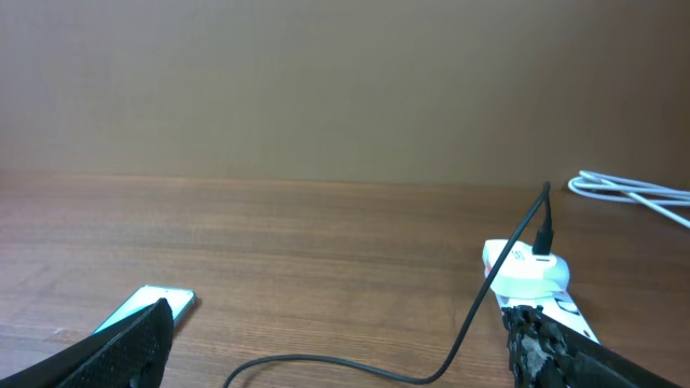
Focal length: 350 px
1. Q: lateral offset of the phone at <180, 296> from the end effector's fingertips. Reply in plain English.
The arm's lateral step to align the jaws with the phone at <180, 296> is 16.7 centimeters to the left.
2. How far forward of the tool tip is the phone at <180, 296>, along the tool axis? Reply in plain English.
The remaining forward travel before the fingers are even with the phone at <180, 296> is 20.8 centimeters.
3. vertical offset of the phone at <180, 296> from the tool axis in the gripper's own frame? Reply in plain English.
The up/down move of the end effector in its own frame that lines it up with the phone at <180, 296> is 17.5 centimeters down.
